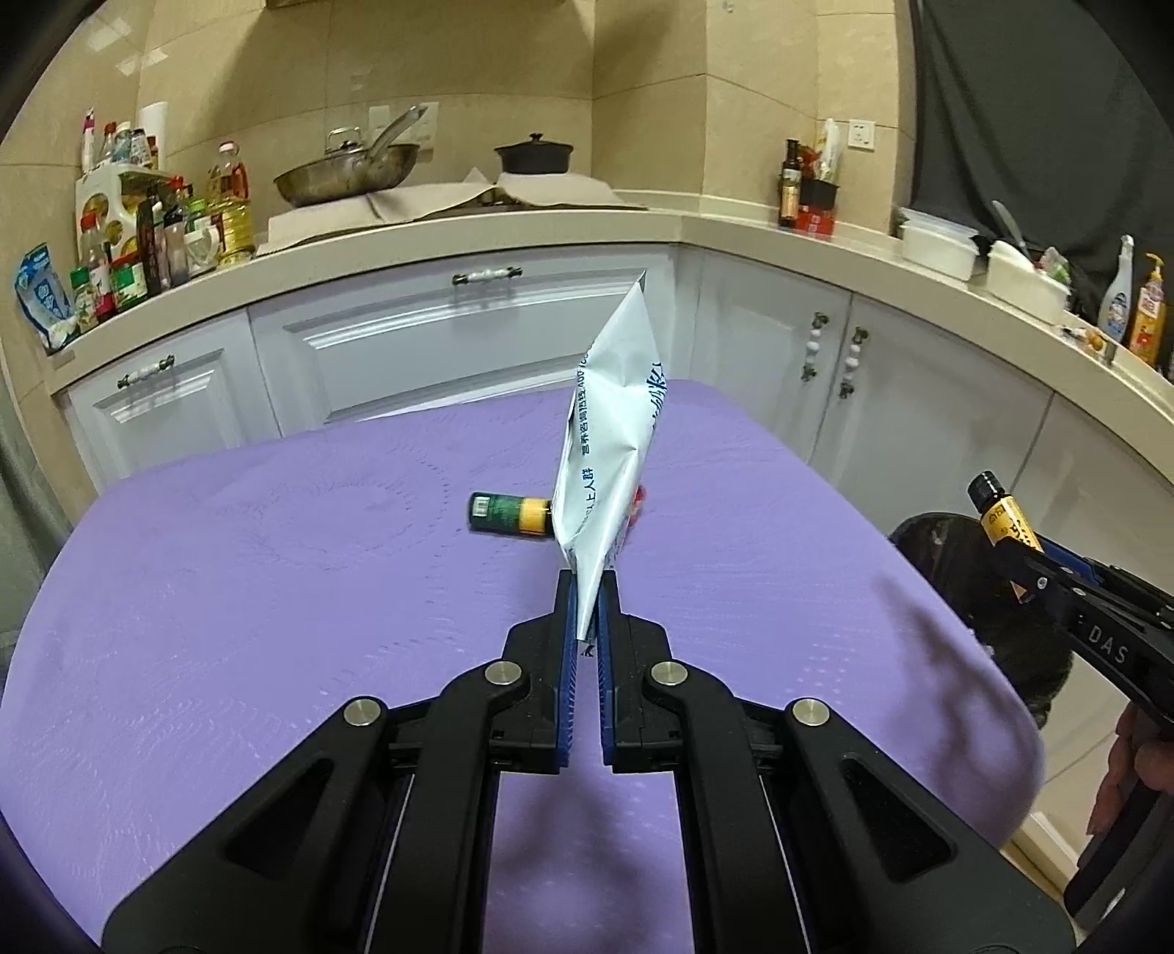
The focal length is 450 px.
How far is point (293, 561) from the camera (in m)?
0.26
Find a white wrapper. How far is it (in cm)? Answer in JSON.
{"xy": [621, 385], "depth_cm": 14.7}
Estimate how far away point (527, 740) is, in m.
0.06
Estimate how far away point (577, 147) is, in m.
1.12
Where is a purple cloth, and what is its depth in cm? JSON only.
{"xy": [221, 601], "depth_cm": 22.4}
